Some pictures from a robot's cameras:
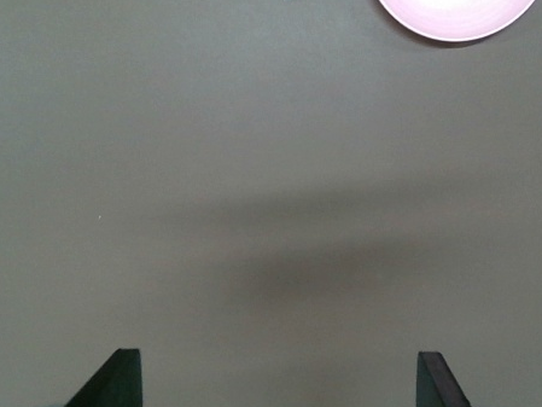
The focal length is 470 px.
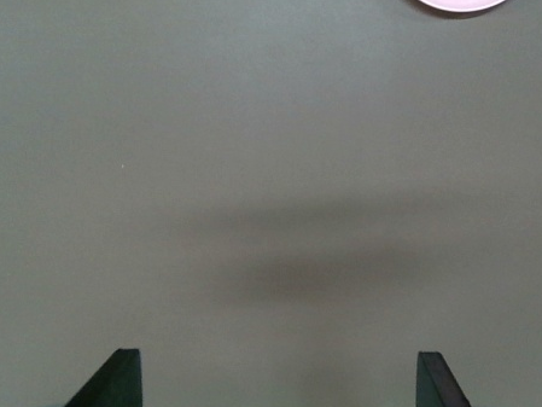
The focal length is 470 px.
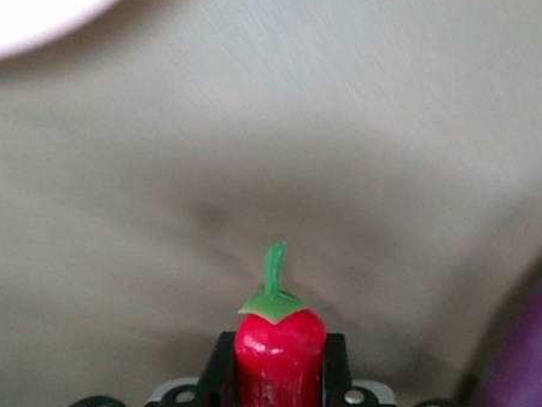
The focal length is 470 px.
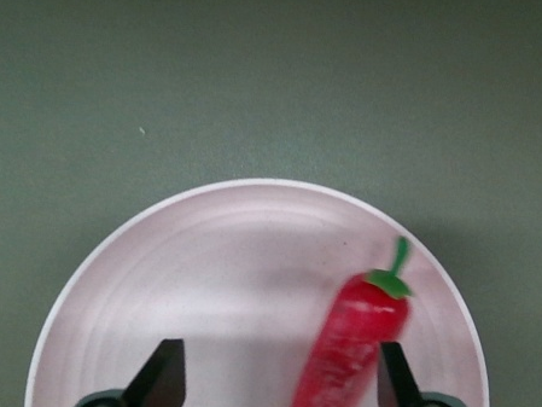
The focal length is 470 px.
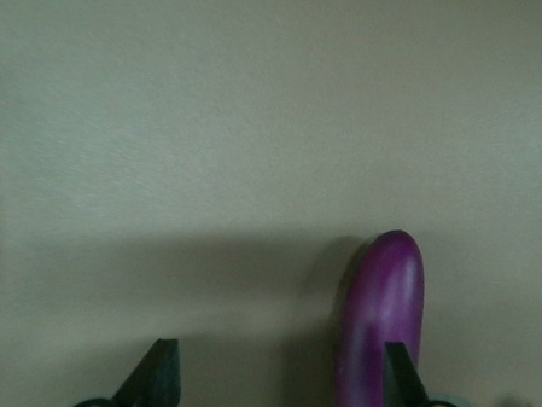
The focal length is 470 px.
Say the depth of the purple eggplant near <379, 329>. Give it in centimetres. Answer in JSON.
{"answer_cm": 20.7}

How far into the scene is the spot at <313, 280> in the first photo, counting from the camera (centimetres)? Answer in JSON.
{"answer_cm": 56.8}

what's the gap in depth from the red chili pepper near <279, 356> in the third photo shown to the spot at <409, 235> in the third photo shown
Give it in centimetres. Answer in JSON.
{"answer_cm": 3.9}

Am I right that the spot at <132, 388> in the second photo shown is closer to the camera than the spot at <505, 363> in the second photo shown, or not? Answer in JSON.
{"answer": true}

